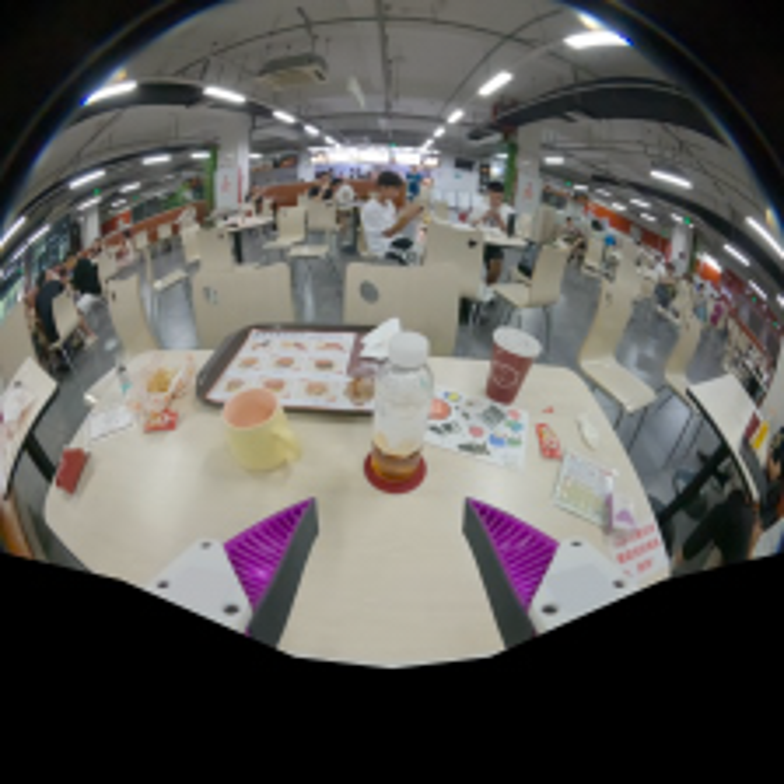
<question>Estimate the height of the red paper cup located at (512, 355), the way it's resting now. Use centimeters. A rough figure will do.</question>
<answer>It's 12 centimeters tall.</answer>
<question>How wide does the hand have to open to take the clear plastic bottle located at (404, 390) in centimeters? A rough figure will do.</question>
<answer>Approximately 6 centimeters.</answer>
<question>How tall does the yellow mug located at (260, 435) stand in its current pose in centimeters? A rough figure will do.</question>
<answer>It's 9 centimeters tall.</answer>
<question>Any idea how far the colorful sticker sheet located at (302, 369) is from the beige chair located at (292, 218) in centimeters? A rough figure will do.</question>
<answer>Straight line: 335 centimeters.</answer>
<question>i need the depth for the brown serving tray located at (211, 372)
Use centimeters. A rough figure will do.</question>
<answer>Its depth is about 55 centimeters.</answer>
